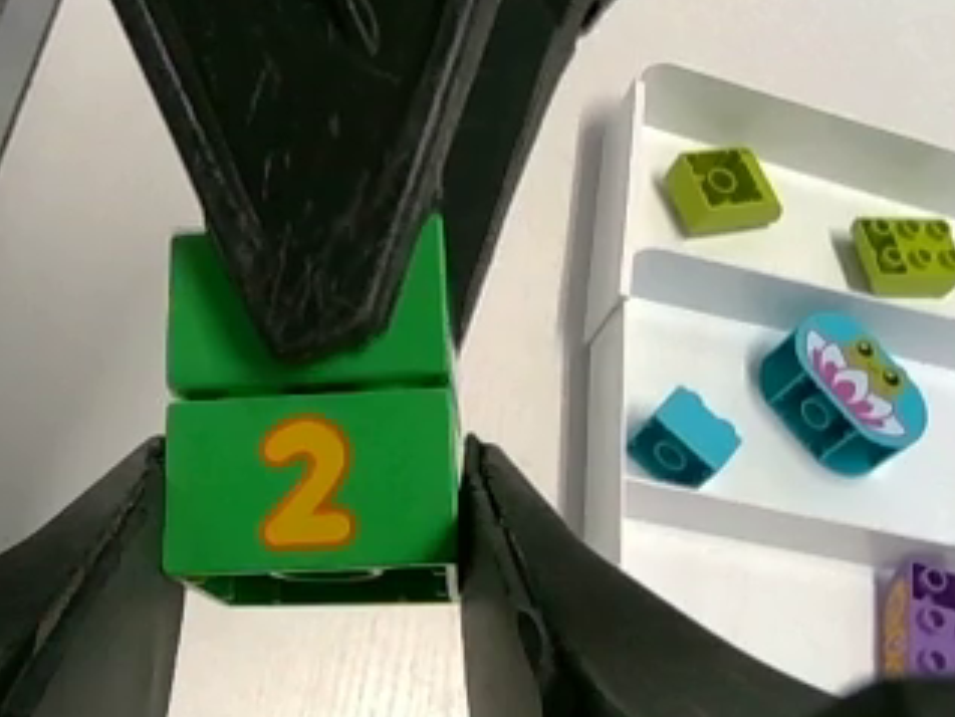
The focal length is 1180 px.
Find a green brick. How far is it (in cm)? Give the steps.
Location: (378, 540)
Opposite edges: (167, 495), (456, 495)
Span in the image = 456 - 167 = 289 px
Real span ≈ 3.2 cm
Distance from the camera = focal length · real span / span in the image = 1180 · 3.2 / 289 = 13.1 cm
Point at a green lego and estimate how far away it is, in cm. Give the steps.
Location: (718, 188)
Opposite edges: (671, 199), (769, 183)
Span in the image = √((769 - 671)² + (199 - 183)²) = 99 px
Real span ≈ 4.5 cm
Distance from the camera = focal length · real span / span in the image = 1180 · 4.5 / 99 = 53.6 cm
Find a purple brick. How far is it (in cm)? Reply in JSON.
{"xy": [932, 607], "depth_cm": 43.5}
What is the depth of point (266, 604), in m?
0.139
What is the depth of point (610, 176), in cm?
52.1
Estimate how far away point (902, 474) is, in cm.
49.0
